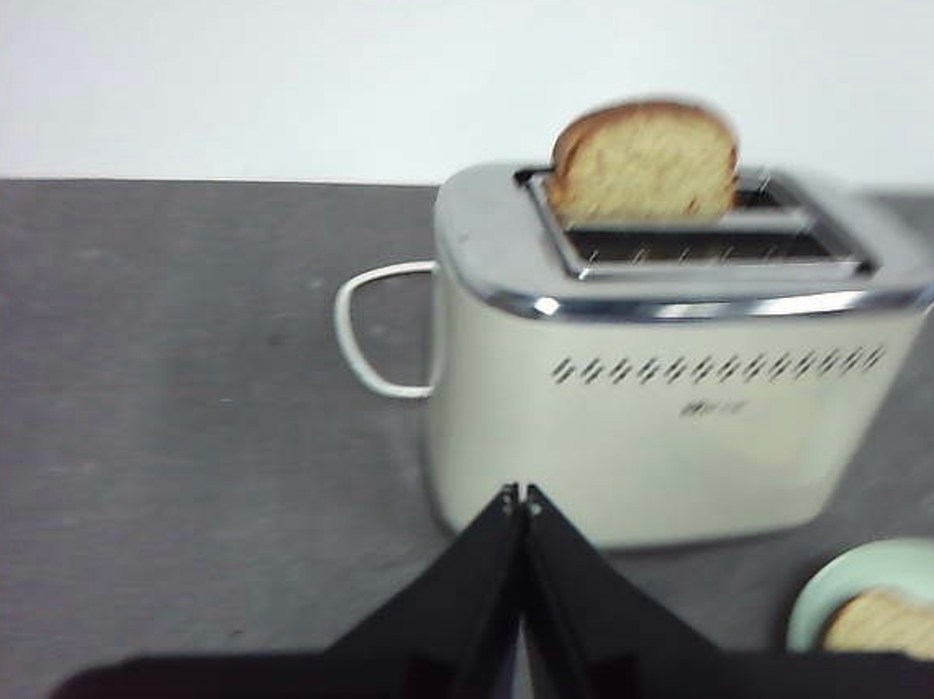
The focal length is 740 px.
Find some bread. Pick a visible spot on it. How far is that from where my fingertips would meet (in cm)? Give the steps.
Where the fingertips would meet: pixel (519, 509), depth ≈ 13.3 cm
Bread: pixel (633, 161), depth ≈ 39.3 cm
Forward = object depth - fingertip depth = 39.3 - 13.3 = 26.0 cm
Right of the fingertips ≈ 6.0 cm
Down from the fingertips ≈ -13.2 cm
Total distance = sqrt(forward^2 + right^2 + down^2) = sqrt(26.0^2 + 6.0^2 + (-13.2)^2) = 29.8 cm
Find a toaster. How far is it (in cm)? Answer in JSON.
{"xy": [684, 375], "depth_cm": 34.7}
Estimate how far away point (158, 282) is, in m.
0.616
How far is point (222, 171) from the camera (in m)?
0.768
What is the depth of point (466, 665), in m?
0.077
